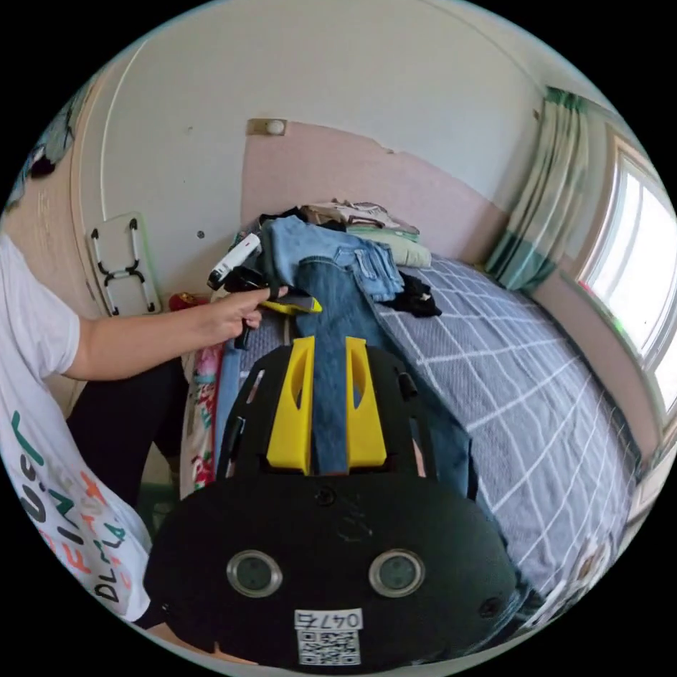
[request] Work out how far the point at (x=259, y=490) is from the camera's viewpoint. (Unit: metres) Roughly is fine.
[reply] Approximately 0.04 metres.
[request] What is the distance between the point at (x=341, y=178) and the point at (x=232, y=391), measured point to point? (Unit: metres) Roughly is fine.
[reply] Approximately 1.37 metres.
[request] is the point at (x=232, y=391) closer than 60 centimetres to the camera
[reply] yep
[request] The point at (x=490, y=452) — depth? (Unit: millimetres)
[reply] The depth is 368 millimetres.
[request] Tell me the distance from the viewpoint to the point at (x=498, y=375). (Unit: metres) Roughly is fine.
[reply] Around 0.57 metres.
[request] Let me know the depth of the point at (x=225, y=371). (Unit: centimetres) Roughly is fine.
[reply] It's roughly 39 centimetres from the lens.
